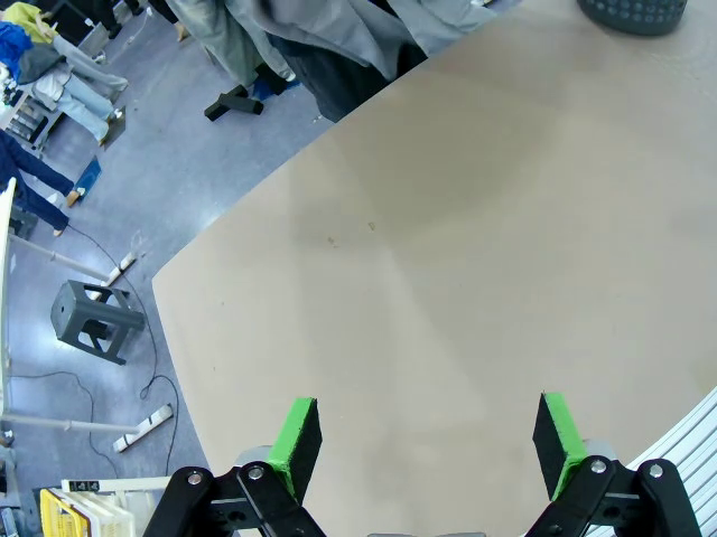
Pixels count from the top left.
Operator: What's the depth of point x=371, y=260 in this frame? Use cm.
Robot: 49.2 centimetres
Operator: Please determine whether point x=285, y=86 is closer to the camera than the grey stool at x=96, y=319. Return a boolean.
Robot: false
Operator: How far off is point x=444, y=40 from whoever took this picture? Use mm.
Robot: 549 millimetres
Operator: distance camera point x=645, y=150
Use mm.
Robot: 388 millimetres
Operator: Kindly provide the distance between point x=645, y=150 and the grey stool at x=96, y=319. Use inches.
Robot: 82.2 inches
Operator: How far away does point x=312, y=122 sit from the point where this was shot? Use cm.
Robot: 182.2 centimetres
